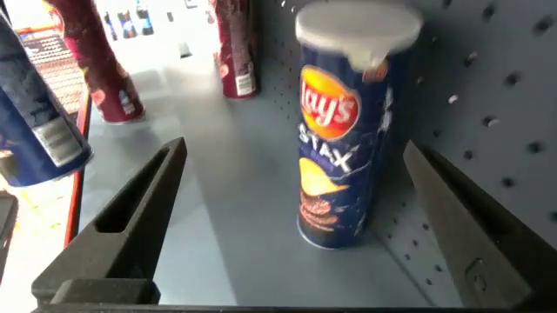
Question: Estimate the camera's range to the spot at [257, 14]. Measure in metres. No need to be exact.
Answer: 0.41 metres

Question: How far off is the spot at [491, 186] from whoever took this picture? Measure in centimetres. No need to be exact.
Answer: 17 centimetres

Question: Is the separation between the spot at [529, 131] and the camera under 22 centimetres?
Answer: Yes

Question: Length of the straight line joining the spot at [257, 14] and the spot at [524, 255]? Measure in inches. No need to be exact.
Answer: 17 inches

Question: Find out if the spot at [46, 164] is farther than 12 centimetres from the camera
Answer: Yes

